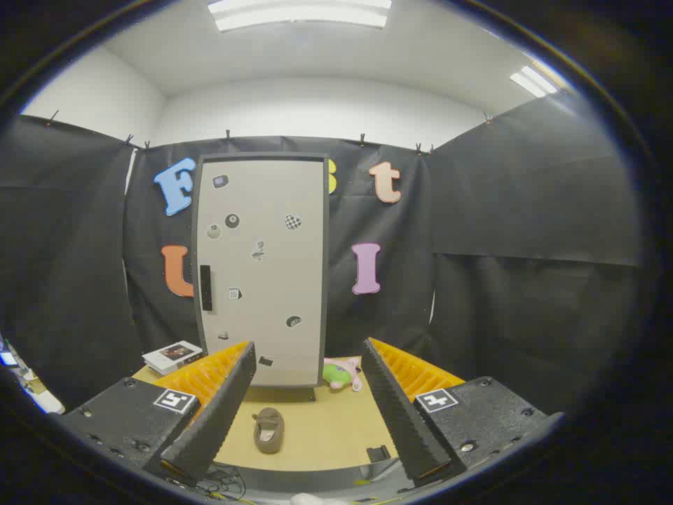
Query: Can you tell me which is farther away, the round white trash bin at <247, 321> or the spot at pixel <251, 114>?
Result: I can't spot any round white trash bin.
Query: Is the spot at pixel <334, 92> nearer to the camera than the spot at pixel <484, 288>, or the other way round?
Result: I'd say the spot at pixel <484, 288>.
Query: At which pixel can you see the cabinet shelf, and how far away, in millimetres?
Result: I can't see the cabinet shelf here.
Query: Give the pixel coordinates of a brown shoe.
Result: <268, 428>
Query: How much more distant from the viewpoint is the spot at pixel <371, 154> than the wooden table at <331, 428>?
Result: Roughly 772 mm farther from the camera.
